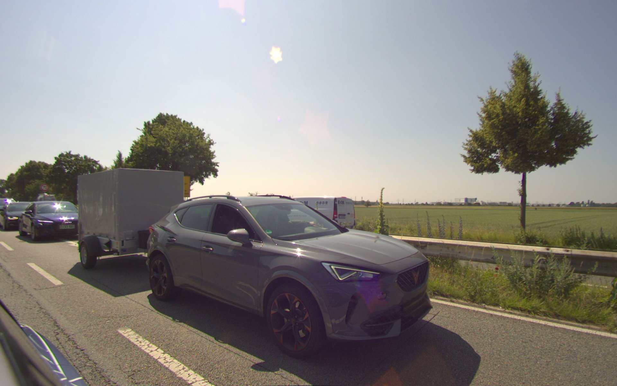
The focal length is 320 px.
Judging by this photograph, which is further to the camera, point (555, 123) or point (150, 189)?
point (555, 123)

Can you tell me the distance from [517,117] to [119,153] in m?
59.8

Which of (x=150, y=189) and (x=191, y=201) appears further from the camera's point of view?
(x=150, y=189)

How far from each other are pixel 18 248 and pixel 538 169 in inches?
861

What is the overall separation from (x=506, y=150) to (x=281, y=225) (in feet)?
55.3

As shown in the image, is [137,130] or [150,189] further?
[137,130]

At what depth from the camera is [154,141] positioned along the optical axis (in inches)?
1464

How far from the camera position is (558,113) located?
1644 centimetres

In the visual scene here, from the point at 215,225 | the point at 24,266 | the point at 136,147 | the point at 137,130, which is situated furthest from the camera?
the point at 136,147

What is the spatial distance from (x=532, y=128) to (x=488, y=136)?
6.95ft

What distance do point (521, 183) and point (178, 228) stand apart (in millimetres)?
18480

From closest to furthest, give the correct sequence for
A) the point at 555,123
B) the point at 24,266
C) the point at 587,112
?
the point at 24,266 < the point at 587,112 < the point at 555,123

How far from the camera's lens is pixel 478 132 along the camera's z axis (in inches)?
708

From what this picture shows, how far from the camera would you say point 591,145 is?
1519cm

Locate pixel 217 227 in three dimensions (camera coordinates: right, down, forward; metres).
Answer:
(-1.11, 0.45, 4.15)

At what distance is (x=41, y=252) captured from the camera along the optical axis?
30.6 ft

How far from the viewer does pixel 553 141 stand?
15366 mm

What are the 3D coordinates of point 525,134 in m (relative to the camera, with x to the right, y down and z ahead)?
(10.96, -2.73, 15.83)

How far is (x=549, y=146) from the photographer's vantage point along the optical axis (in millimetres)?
15468

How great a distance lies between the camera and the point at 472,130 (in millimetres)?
18197

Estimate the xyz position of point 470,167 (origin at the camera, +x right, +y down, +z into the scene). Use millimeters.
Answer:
(9634, -1389, 18516)

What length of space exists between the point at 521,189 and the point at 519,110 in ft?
13.6

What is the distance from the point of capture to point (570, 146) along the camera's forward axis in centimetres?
1537
